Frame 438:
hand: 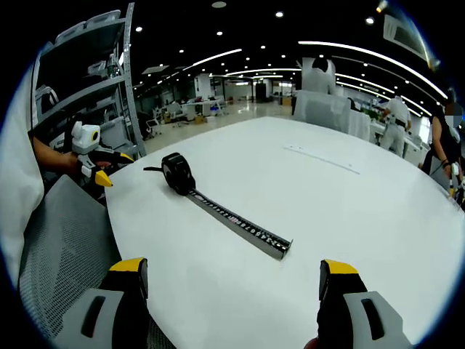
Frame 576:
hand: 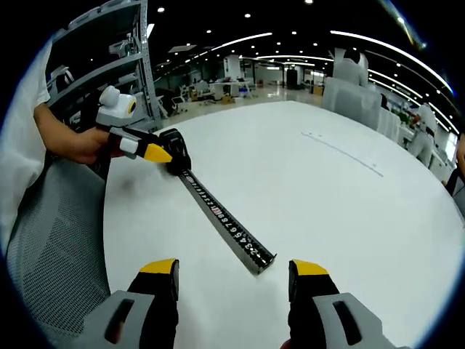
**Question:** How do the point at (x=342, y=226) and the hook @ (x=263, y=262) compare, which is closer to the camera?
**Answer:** the hook @ (x=263, y=262)

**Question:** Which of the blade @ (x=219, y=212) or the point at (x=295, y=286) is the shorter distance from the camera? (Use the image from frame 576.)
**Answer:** the point at (x=295, y=286)

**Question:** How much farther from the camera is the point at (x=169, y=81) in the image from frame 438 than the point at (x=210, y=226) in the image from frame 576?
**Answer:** 456.5 centimeters

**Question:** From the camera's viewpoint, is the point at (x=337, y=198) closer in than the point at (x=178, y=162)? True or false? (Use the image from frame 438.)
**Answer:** true

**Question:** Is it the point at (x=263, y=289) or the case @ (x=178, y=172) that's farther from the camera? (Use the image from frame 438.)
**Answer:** the case @ (x=178, y=172)

